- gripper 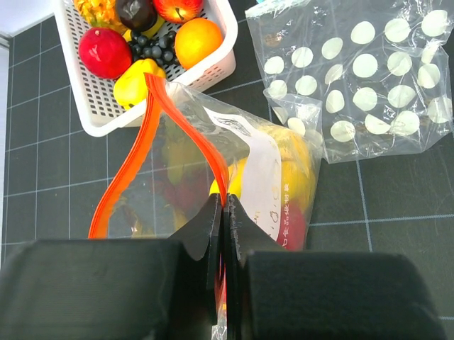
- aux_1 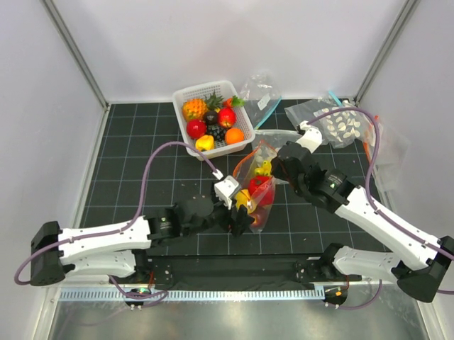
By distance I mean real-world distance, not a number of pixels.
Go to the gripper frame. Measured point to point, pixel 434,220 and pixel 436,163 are 6.5cm apart.
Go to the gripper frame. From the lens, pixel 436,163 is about 31.5cm away.
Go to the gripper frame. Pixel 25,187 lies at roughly 60.8cm from the camera.
